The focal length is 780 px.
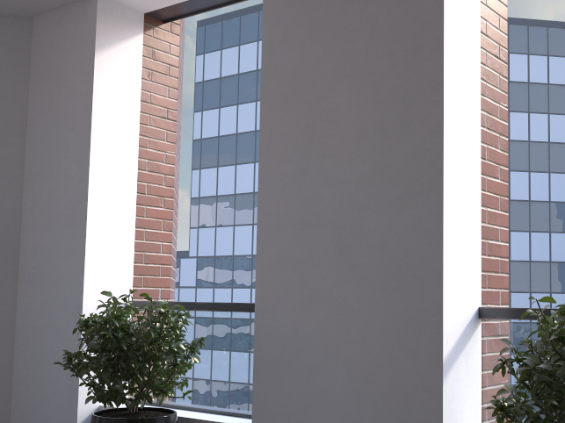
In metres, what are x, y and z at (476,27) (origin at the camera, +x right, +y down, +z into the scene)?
(0.87, -0.82, 3.44)

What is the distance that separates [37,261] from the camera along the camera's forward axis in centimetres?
484

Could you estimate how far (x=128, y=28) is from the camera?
4.89 meters

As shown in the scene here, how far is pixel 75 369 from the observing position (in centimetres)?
395

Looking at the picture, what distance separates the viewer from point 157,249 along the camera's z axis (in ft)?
16.3

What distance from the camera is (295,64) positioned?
3689 millimetres

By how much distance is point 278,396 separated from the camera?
3547mm

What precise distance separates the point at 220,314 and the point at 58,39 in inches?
79.7

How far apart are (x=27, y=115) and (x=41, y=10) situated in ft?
2.17

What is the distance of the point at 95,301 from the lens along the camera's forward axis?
4589mm

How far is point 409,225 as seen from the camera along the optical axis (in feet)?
10.5

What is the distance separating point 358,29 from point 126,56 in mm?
1899

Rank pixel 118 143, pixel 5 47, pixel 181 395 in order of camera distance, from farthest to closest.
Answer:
pixel 5 47, pixel 118 143, pixel 181 395

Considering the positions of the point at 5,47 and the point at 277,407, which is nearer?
the point at 277,407

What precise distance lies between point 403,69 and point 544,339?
4.60ft

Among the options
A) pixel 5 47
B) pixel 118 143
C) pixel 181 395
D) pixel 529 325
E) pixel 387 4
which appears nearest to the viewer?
pixel 529 325

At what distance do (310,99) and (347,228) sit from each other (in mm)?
646

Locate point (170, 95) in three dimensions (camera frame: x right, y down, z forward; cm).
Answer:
(-72, -75, 513)

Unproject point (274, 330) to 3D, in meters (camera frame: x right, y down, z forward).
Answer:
(-0.03, 0.55, 3.60)

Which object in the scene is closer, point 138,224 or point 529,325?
point 529,325

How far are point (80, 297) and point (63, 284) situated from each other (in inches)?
7.1

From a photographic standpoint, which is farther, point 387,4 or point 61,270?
point 61,270

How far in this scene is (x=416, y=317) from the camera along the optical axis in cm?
314
